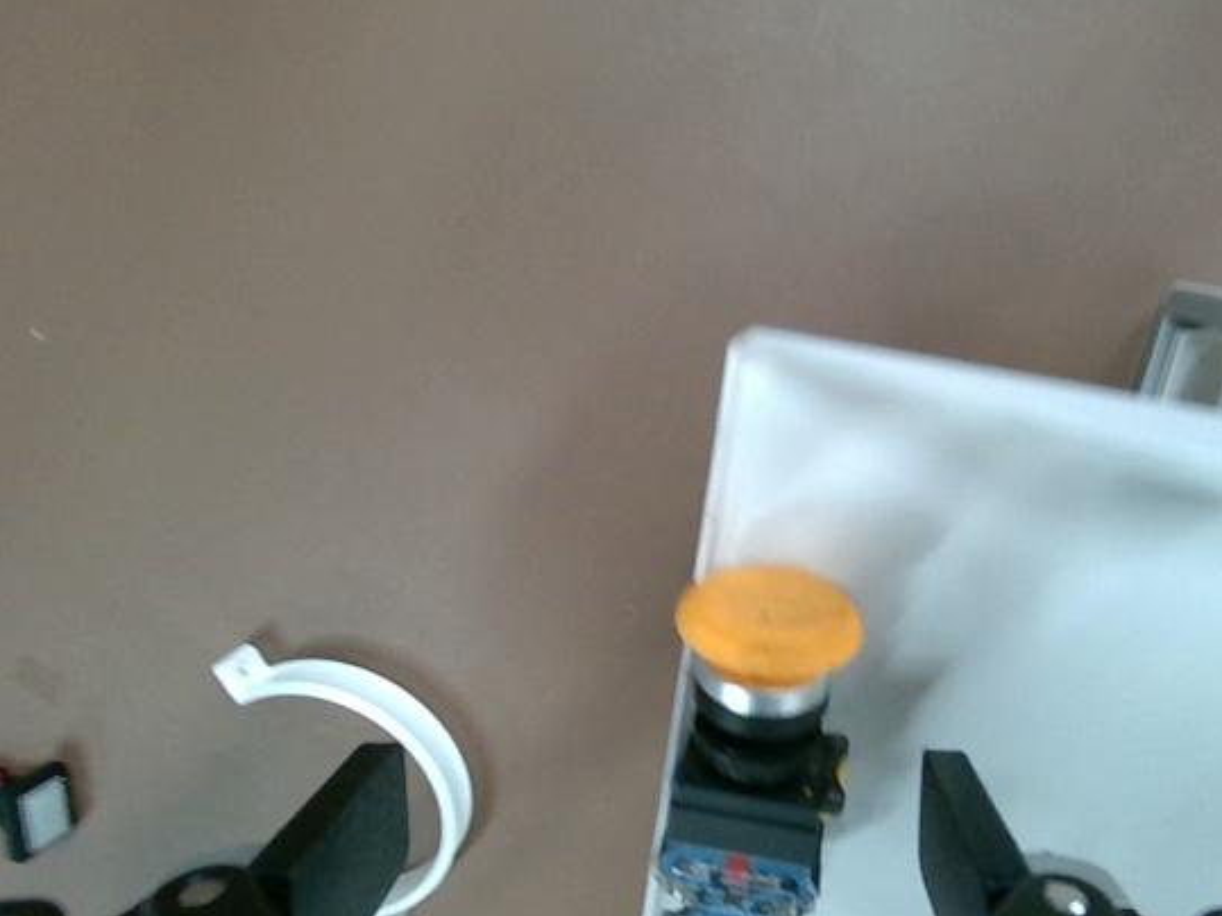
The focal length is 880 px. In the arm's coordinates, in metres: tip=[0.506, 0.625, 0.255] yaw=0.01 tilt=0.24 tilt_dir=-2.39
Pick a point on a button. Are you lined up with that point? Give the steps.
Button: at (769, 631)
Going straight down, the gripper lands at: (694, 707)
Error right in the picture: about 0.016 m
Error up in the picture: about 0.018 m
Picture right, in the arm's axes = (cos(yaw), sin(yaw)) = (cos(0.01), sin(0.01)) = (1.000, 0.010)
Picture up, in the arm's axes = (-sin(yaw), cos(yaw)) = (-0.010, 1.000)
Move = error right * picture right + error up * picture up = 0.016 * (1.000, 0.010) + 0.018 * (-0.010, 1.000) = (0.016, 0.018) m
New position = tip + move = (0.506, 0.625) + (0.016, 0.018) = (0.522, 0.643) m
Length of the move = sqrt(0.016^2 + 0.018^2) = 0.024 m
Lined up (within 0.02 m)? 0.024 >= 0.02, so no
